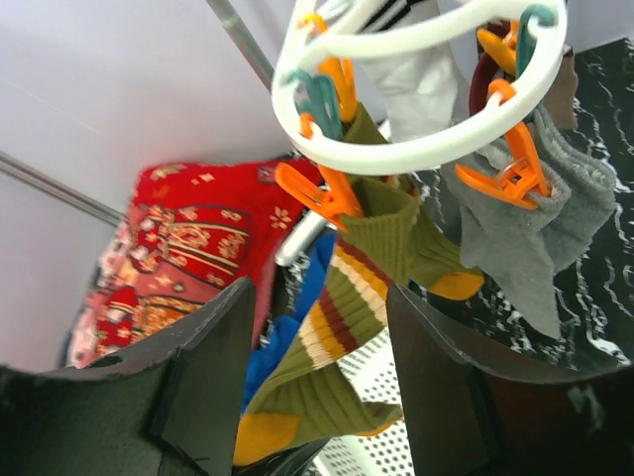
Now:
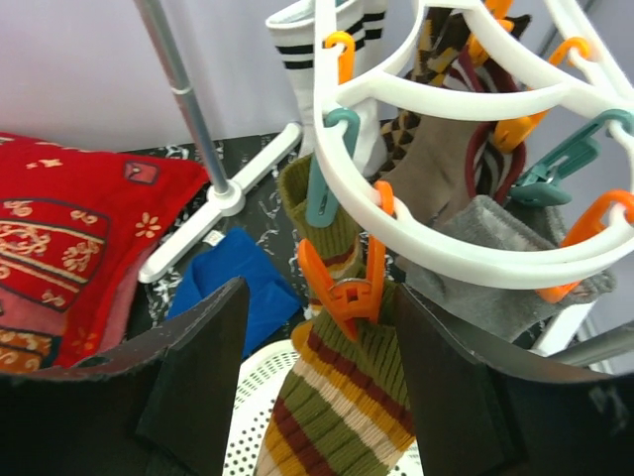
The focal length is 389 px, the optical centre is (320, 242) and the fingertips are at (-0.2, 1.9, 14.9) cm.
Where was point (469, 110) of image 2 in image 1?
[396, 45]
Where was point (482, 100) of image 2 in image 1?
[406, 33]
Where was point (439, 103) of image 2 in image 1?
[373, 45]
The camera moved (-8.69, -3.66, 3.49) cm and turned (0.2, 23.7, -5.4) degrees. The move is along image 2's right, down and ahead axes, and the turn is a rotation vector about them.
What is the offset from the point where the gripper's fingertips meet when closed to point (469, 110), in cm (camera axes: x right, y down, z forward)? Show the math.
In image 1: (396, 45)
Lens distortion: small
Without the rotation = (396, 45) rotated by (-0.2, -23.7, 5.4) degrees = (251, 48)
Shift in x = 251 - 469 = -218 px
Pixels from centre = 251 - 320 = -69 px
Depth = (focal length * move right - pixels from centre * move ahead) / shift = (389 * (-8.69) - (-69) * 3.49) / (-218) = (-3380.41 - (-240.81)) / (-218) = -3139.6 / (-218) = 14.4 cm
Right of the camera = (x - centre x) * depth / focal length = (469 - 320) * 14.4 / 389 = 5.5 cm
Down from the camera = (y - centre y) * depth / focal length = (110 - 242) * 14.4 / 389 = -4.9 cm
Offset = (right, down, depth) - fingertips = (5.5, -4.9, 14.4) - (-0.2, 1.9, 14.9) = (5.7, -6.8, -0.5) cm
Is that point where the fingertips would close? no
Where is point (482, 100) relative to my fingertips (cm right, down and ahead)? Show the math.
In image 1: (406, 33)
Lens distortion: small
Without the rotation = (406, 33) rotated by (-0.2, -23.7, 5.4) degrees = (262, 39)
Shift in x = 262 - 482 = -220 px
Pixels from centre = 262 - 320 = -58 px
Depth = (focal length * move right - pixels from centre * move ahead) / shift = (389 * (-8.69) - (-58) * 3.49) / (-220) = (-3380.41 - (-202.42)) / (-220) = -3177.99 / (-220) = 14.4 cm
Right of the camera = (x - centre x) * depth / focal length = (482 - 320) * 14.4 / 389 = 6.0 cm
Down from the camera = (y - centre y) * depth / focal length = (100 - 242) * 14.4 / 389 = -5.3 cm
Offset = (right, down, depth) - fingertips = (6.0, -5.3, 14.4) - (-0.2, 1.9, 14.9) = (6.2, -7.2, -0.5) cm
Is that point where the fingertips would close? no
